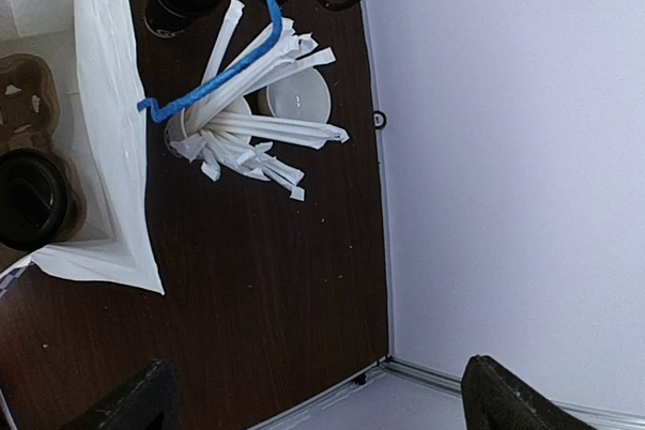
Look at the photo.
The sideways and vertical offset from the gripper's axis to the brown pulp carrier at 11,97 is 358mm to the left and 62mm up.
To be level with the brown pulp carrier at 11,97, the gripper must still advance 264mm.
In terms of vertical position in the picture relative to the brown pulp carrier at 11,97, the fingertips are further down.
